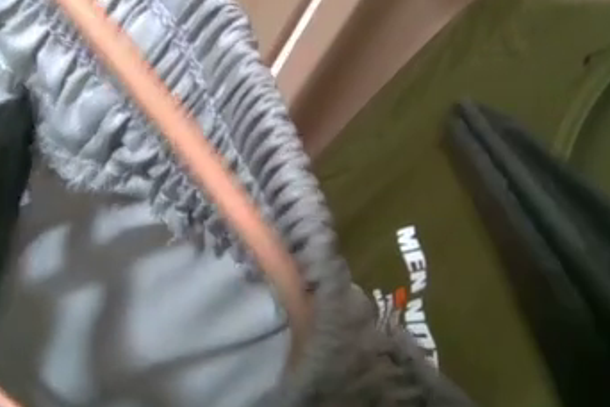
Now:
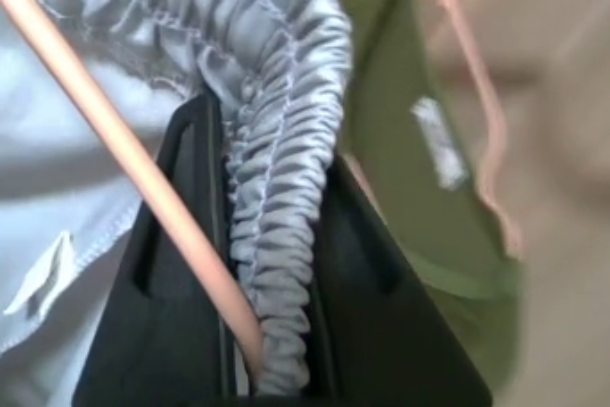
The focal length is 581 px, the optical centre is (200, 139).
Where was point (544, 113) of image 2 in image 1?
out of view
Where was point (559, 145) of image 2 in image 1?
out of view
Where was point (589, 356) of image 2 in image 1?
out of view
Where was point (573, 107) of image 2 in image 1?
out of view
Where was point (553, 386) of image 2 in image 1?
out of view
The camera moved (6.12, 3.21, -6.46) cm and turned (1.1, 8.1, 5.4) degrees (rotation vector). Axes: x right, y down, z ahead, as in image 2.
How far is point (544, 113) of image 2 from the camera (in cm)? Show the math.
In image 1: out of view, so can't triangulate
Depth by eye ~ 57.3 cm
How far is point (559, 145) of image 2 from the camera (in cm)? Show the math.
In image 1: out of view, so can't triangulate
Depth by eye ~ 57.7 cm
